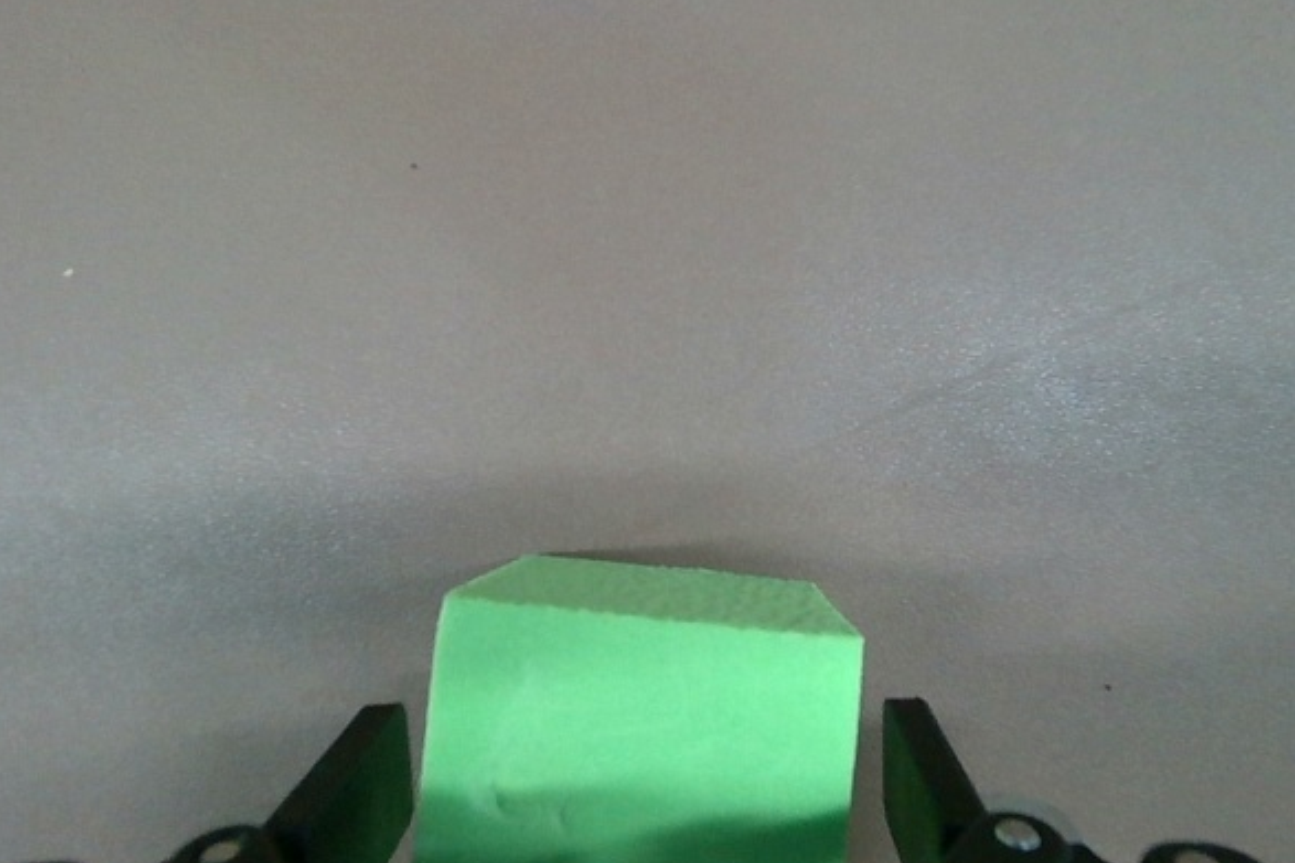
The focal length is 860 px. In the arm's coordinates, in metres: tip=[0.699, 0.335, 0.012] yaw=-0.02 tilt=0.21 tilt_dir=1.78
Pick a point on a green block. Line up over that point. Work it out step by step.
Green block: at (643, 727)
Going straight down, the gripper lands at: (648, 716)
Offset right in the picture ≈ 0.004 m
Offset up in the picture ≈ 0.010 m
Picture right, in the arm's axes = (cos(yaw), sin(yaw)) = (cos(-0.02), sin(-0.02)) = (1.000, -0.020)
Picture up, in the arm's axes = (-sin(yaw), cos(yaw)) = (0.020, 1.000)
Move = offset right * picture right + offset up * picture up = 0.004 * (1.000, -0.020) + 0.010 * (0.020, 1.000) = (0.004, 0.010) m
Target = tip + move = (0.699, 0.335) + (0.004, 0.010) = (0.703, 0.345) m
Length of the move = sqrt(0.004^2 + 0.010^2) = 0.011 m
Lined up already (within 0.02 m)? 0.011 < 0.02, so yes
